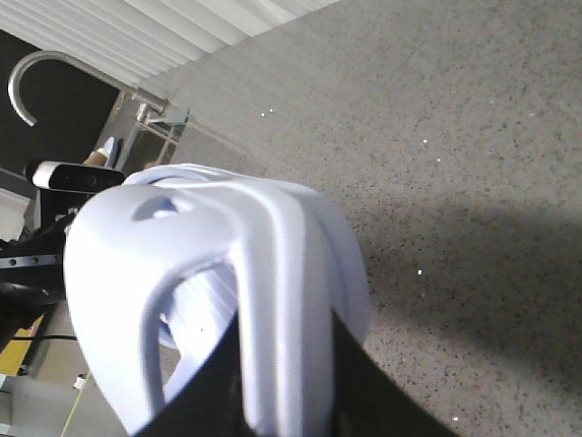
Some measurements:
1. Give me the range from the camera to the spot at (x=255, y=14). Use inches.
Depth: 36.9 in.
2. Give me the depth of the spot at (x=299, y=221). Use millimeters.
Its depth is about 111 mm.
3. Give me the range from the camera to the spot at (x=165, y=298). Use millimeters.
Looks like 126 mm.
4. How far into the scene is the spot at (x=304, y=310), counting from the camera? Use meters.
Close to 0.094 m.
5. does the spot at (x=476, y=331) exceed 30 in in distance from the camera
no
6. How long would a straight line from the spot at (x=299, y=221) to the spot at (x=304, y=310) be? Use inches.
roughly 0.9 in
